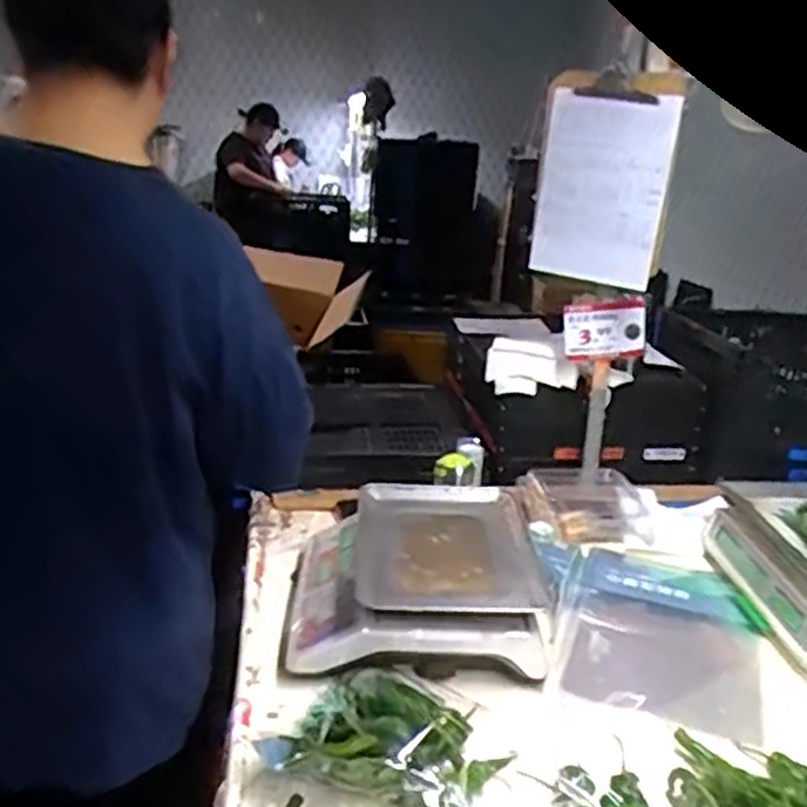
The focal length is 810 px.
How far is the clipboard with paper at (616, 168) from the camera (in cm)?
127.5
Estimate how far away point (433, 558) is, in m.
1.04
